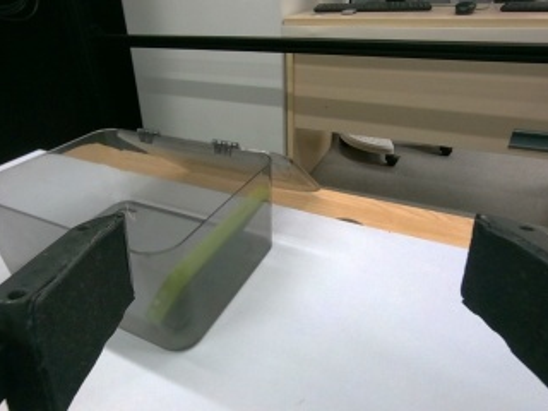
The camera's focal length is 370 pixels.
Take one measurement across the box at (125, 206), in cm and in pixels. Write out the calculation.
Actual span: about 25.1 cm
Edges: (30, 159), (253, 270)
Span in pixels = sqrt((253 - 30)^2 + (270 - 159)^2) = 249 px
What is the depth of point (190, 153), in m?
0.399
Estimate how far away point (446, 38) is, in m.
1.101
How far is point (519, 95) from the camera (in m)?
1.123
